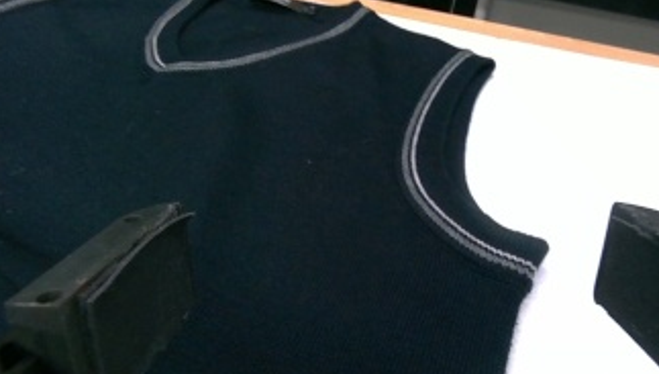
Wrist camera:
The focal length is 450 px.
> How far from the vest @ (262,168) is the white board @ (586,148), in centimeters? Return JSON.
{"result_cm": 18.5}
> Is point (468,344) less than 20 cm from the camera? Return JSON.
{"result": true}
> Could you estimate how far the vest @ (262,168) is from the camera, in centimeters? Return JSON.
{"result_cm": 21.9}
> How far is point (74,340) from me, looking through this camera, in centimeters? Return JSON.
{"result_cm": 6.4}
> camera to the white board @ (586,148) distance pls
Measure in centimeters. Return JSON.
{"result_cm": 25.0}
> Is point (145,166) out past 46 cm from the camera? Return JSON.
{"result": false}
